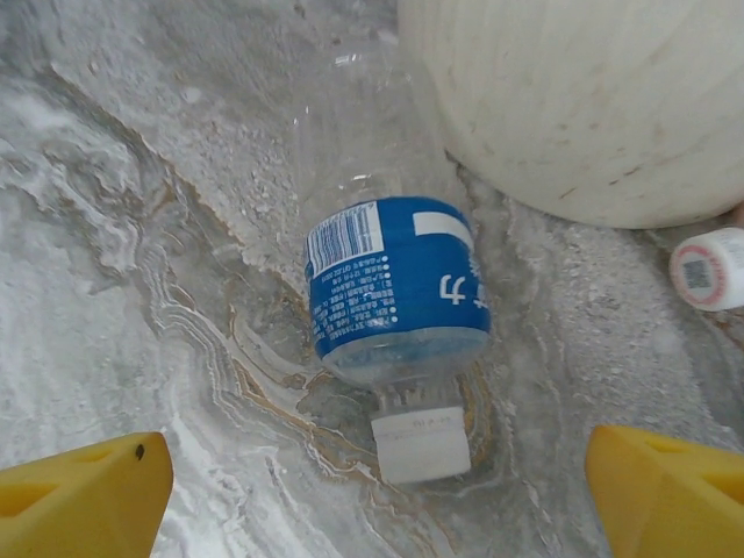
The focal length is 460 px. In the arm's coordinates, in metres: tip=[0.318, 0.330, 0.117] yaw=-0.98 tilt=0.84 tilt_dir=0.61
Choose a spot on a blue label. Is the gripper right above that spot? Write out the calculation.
Blue label: pixel (395, 292)
Going straight down, the gripper lands at: (382, 458)
Gap right in the image ≈ 0.006 m
Gap up in the image ≈ 0.047 m
Image right, in the arm's axes = (cos(yaw), sin(yaw)) = (cos(-0.98), sin(-0.98)) = (0.557, -0.830)
Image up, in the arm's axes = (-sin(yaw), cos(yaw)) = (0.830, 0.557)
Move = gap right × image right + gap up × image up = 0.006 × (0.557, -0.830) + 0.047 × (0.830, 0.557) = (0.042, 0.021) m
Target = tip + move = (0.318, 0.330) + (0.042, 0.021) = (0.360, 0.351) m
Distance to move = √(0.042² + 0.021²) = 0.047 m
Lined up (within 0.02 m)? 0.047 ≥ 0.02, so no
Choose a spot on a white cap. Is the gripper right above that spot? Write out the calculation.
White cap: pixel (421, 443)
Going straight down, the gripper lands at: (382, 458)
Gap right in the image ≈ 0.012 m
Gap up in the image ≈ 0.004 m
Image right, in the arm's axes = (cos(yaw), sin(yaw)) = (cos(-0.98), sin(-0.98)) = (0.557, -0.830)
Image up, in the arm's axes = (-sin(yaw), cos(yaw)) = (0.830, 0.557)
Move = gap right × image right + gap up × image up = 0.012 × (0.557, -0.830) + 0.004 × (0.830, 0.557) = (0.010, -0.008) m
Target = tip + move = (0.318, 0.330) + (0.010, -0.008) = (0.328, 0.322) m
Distance to move = √(0.010² + (-0.008)²) = 0.013 m
Lined up (within 0.02 m)? 0.013 < 0.02, so yes
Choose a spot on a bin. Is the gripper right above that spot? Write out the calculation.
Bin: pixel (581, 105)
Going straight down, the gripper lands at: (382, 458)
Gap right in the image ≈ 0.068 m
Gap up in the image ≈ 0.105 m
Image right, in the arm's axes = (cos(yaw), sin(yaw)) = (cos(-0.98), sin(-0.98)) = (0.557, -0.830)
Image up, in the arm's axes = (-sin(yaw), cos(yaw)) = (0.830, 0.557)
Move = gap right × image right + gap up × image up = 0.068 × (0.557, -0.830) + 0.105 × (0.830, 0.557) = (0.125, 0.002) m
Target = tip + move = (0.318, 0.330) + (0.125, 0.002) = (0.443, 0.332) m
Distance to move = √(0.125² + 0.002²) = 0.125 m
Lined up (within 0.02 m)? 0.125 ≥ 0.02, so no
